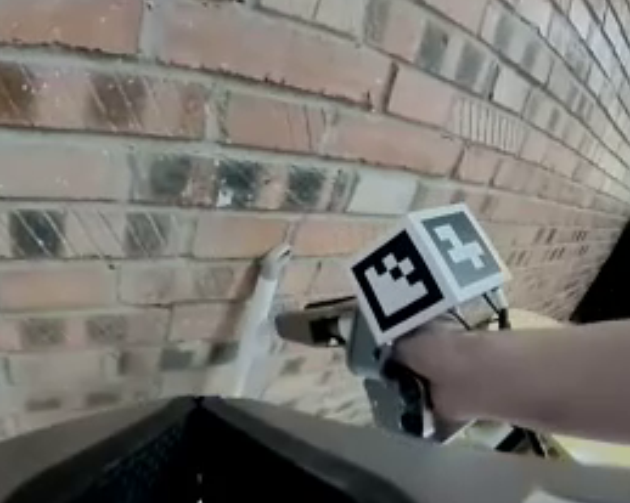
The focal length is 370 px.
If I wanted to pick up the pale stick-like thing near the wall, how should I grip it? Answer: Around its narrow shaft
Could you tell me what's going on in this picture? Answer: A person's arm reaches in from the right, holding a device topped with a cube that has black-and-white patterns on it. Behind it is a weathered brick wall with a pale, slender object in front of it. Dark gripper parts fill the bottom edge of the view.
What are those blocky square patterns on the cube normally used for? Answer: Tracking position with a camera
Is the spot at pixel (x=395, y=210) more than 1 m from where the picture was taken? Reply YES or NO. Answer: NO
